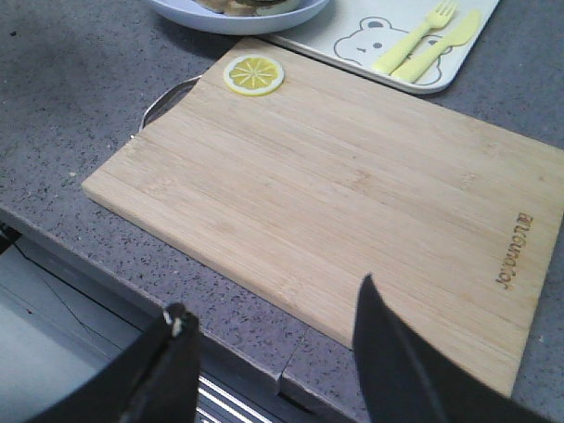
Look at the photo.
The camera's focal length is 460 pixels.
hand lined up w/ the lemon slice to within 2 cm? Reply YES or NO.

NO.

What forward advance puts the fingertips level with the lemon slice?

Approx. 35.3 cm.

